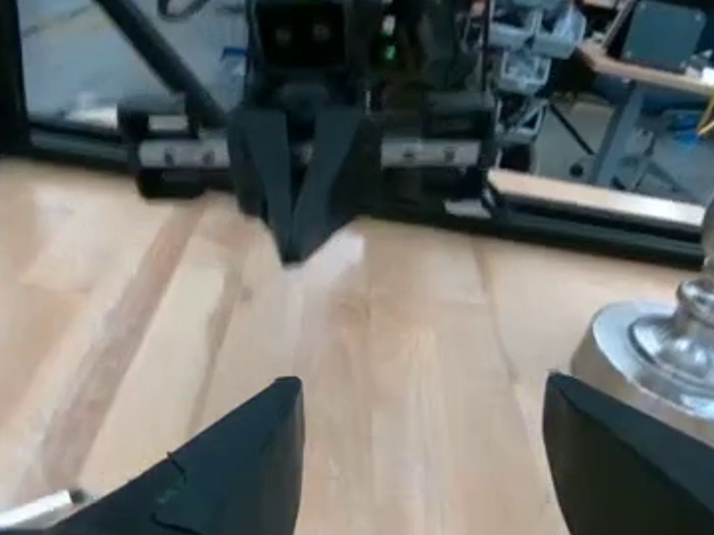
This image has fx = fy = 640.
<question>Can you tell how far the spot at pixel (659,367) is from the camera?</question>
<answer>39.5 cm</answer>
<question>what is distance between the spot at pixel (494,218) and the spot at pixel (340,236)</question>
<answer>14.8 cm</answer>
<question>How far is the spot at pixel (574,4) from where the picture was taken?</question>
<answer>195.7 cm</answer>
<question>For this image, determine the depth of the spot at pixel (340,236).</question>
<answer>53.9 cm</answer>
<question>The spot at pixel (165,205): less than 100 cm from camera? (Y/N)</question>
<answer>Y</answer>
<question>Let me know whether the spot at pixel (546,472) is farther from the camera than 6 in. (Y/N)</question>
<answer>Y</answer>
